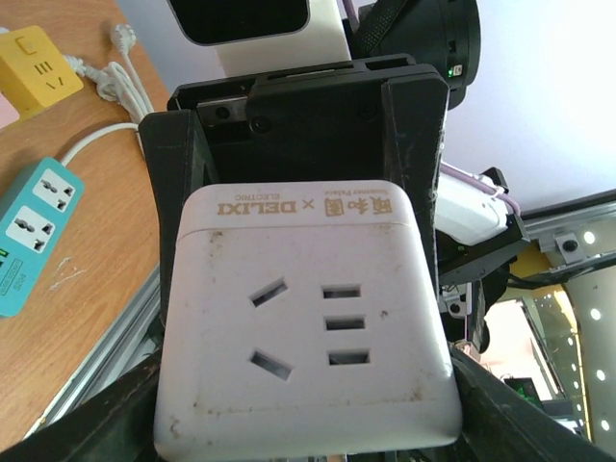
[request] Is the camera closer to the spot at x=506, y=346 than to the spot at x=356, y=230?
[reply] No
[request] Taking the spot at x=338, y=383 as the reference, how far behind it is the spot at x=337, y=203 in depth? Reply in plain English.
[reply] How much farther the spot at x=337, y=203 is than the spot at x=338, y=383 from the camera: 0.021 meters.
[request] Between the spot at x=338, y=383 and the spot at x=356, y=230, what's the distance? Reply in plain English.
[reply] From the spot at x=338, y=383 to the spot at x=356, y=230 it is 0.032 meters.
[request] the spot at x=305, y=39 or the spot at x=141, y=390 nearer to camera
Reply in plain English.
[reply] From the camera's viewpoint, the closer of the spot at x=305, y=39 and the spot at x=141, y=390 is the spot at x=141, y=390.
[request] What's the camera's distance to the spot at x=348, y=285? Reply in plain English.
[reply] From the lens, the spot at x=348, y=285 is about 0.076 meters away.
